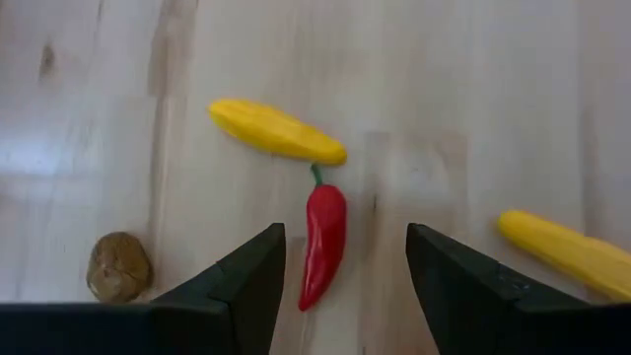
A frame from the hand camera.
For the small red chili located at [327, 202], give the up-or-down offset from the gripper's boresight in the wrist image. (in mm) 3 up
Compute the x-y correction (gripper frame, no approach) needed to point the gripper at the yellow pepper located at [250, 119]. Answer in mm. 38 to the left, then 34 up
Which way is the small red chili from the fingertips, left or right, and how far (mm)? 6 to the left
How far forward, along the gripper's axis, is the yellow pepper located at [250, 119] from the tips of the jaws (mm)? 37
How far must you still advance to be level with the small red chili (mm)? 22
